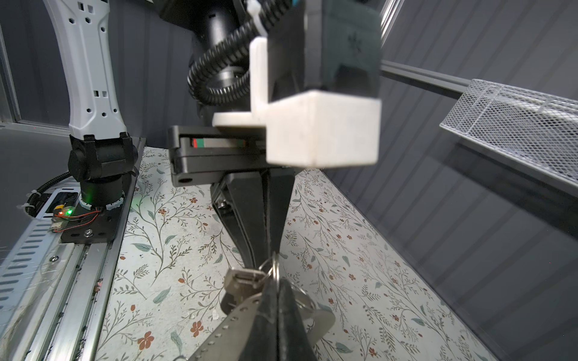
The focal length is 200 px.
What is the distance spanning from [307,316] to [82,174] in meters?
0.42

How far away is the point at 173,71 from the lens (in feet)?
2.01

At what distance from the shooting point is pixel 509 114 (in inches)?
15.39

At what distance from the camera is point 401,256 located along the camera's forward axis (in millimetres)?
627

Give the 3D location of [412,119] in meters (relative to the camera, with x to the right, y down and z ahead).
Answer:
(0.438, -0.171, 0.663)

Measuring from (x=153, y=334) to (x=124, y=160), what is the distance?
0.890 ft

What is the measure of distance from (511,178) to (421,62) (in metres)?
0.40

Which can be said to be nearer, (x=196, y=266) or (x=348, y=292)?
(x=196, y=266)

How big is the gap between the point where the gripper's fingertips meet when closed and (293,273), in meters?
0.37

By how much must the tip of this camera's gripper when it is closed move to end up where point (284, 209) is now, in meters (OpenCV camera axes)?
(0.005, -0.029, 0.044)

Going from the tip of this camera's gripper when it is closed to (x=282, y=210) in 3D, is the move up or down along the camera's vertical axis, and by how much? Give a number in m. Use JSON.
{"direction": "up", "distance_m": 0.028}

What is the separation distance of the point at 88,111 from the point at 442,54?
866 mm

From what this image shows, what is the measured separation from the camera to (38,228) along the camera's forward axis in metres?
0.34

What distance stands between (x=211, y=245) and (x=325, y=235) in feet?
1.05

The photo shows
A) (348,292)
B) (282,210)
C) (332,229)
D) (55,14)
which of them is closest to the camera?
(282,210)

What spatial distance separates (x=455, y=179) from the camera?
55.1cm

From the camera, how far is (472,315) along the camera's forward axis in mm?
504

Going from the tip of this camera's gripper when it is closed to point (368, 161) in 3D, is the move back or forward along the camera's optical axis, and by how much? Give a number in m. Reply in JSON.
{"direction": "back", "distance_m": 0.025}

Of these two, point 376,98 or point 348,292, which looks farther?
point 348,292

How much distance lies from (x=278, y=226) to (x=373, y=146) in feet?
0.28

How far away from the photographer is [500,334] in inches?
18.18

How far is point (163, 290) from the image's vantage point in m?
0.33

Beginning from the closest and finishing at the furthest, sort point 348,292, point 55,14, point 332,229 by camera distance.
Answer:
point 55,14
point 348,292
point 332,229

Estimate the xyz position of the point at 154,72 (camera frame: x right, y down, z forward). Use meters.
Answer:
(-0.365, -0.286, 0.597)

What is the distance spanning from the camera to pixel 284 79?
0.07 m

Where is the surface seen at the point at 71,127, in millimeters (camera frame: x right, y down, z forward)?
(-332, -73, 325)

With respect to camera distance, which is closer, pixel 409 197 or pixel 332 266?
pixel 332 266
